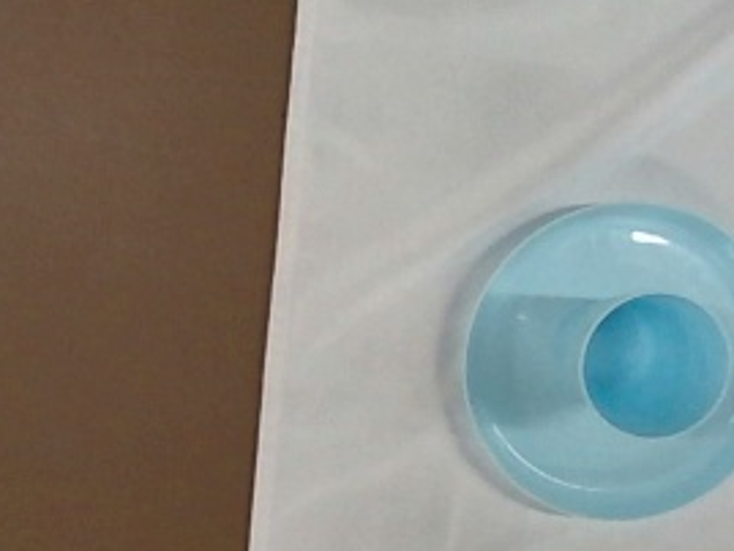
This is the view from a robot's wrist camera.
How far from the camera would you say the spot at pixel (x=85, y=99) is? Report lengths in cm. ~60 cm
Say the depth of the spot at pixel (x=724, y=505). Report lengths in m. ~0.65 m
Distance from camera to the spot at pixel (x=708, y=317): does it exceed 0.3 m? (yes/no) yes
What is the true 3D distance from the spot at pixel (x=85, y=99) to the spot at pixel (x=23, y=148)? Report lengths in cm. ~5 cm
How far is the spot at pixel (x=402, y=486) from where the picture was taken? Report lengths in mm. ~633 mm
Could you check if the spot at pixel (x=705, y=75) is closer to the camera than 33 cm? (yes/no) no
